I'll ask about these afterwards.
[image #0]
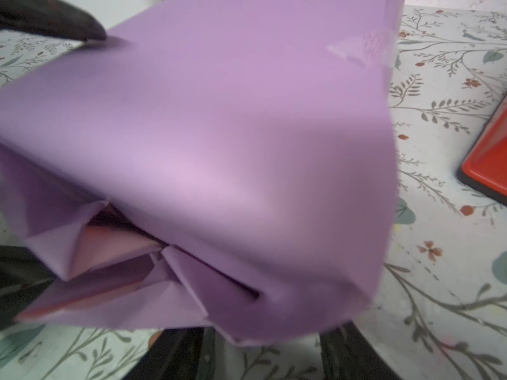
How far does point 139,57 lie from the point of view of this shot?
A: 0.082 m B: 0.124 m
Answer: A
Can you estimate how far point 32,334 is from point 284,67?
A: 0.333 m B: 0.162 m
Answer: B
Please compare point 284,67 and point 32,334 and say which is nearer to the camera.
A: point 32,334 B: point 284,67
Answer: B
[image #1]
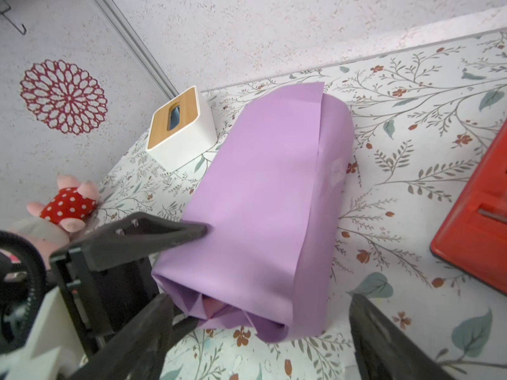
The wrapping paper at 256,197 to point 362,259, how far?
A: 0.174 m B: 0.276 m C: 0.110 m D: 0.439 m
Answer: C
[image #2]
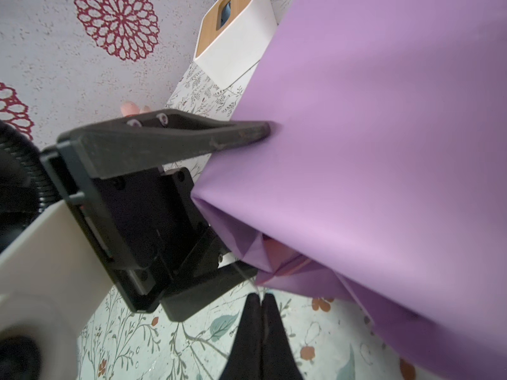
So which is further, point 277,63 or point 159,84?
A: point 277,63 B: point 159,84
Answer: B
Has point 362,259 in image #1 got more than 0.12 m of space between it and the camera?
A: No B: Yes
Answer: B
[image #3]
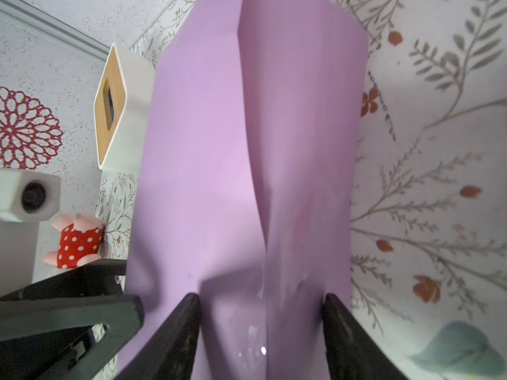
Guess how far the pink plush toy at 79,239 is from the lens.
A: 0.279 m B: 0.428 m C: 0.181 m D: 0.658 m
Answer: B
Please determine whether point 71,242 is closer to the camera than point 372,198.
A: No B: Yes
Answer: A
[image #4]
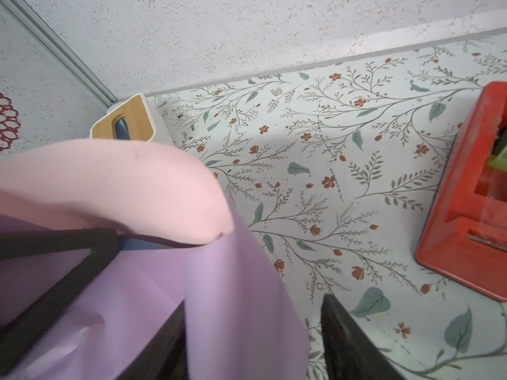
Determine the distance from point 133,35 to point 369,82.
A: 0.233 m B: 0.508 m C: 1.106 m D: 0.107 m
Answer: B
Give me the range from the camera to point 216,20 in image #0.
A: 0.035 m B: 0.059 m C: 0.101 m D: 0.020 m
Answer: C
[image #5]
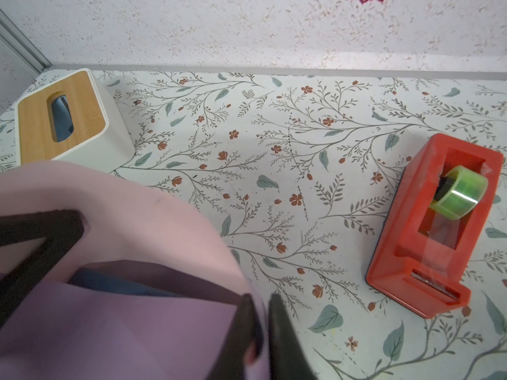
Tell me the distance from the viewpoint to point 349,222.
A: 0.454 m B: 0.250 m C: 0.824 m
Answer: B
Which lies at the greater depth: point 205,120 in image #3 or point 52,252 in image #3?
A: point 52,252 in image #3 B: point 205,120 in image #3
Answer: A
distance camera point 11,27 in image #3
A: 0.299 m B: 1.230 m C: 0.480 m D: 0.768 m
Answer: C
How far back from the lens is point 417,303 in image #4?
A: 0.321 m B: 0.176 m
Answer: B
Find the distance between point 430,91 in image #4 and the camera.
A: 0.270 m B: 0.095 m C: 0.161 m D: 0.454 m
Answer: A
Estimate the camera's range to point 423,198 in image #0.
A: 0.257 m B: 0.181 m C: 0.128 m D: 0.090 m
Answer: C
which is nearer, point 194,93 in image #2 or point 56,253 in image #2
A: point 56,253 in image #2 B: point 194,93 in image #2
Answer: A
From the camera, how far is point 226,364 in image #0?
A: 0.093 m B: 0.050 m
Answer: A
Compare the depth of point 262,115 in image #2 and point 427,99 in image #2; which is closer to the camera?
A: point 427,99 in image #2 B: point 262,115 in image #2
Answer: A
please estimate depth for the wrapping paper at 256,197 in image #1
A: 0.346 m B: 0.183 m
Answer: B
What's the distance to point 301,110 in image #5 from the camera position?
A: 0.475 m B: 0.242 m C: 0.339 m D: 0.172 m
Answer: C
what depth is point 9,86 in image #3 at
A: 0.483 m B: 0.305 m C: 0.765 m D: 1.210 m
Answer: A
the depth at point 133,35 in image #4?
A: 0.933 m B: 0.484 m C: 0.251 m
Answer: B
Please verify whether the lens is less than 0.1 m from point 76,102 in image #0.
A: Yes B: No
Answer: A
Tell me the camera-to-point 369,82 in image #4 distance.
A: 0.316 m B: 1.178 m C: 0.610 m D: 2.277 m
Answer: A
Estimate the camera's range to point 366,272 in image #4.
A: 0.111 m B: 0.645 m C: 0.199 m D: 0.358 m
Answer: C
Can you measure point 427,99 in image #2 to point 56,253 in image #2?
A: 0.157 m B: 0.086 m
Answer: A
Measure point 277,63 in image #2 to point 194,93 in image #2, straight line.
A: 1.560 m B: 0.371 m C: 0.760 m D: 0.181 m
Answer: B
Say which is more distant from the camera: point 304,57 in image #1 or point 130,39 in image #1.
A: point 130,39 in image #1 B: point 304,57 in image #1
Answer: A
